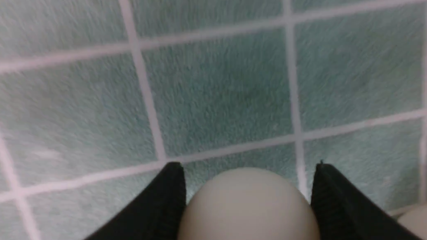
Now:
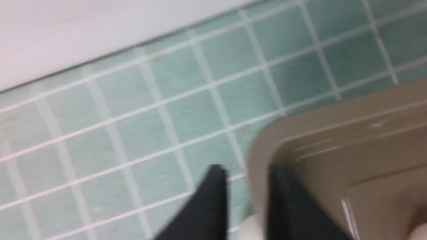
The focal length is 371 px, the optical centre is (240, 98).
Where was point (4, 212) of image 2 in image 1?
out of view
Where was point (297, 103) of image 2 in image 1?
out of view
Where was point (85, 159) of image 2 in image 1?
[10, 11]
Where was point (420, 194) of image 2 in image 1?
out of view
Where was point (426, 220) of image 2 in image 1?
out of view
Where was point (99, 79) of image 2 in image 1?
out of view
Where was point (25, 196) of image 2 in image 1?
out of view
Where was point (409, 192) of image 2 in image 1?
out of view
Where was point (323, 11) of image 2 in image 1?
out of view
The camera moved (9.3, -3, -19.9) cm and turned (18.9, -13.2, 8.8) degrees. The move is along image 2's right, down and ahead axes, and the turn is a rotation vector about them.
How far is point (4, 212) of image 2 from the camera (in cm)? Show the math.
In image 1: out of view, so can't triangulate
Estimated depth ≈ 32.3 cm
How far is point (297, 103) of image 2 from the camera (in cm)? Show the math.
In image 1: out of view, so can't triangulate
Estimated depth ≈ 31.2 cm
